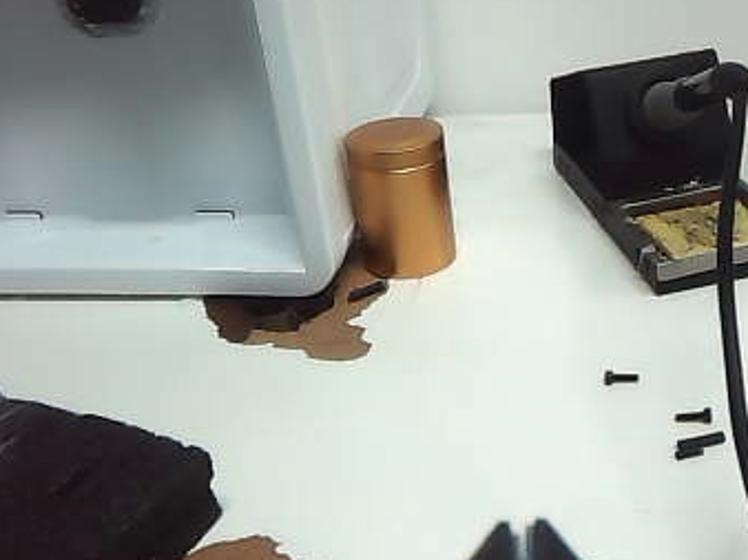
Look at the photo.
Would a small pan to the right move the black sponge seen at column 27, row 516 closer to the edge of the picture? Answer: yes
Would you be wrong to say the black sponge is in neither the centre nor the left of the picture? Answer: yes
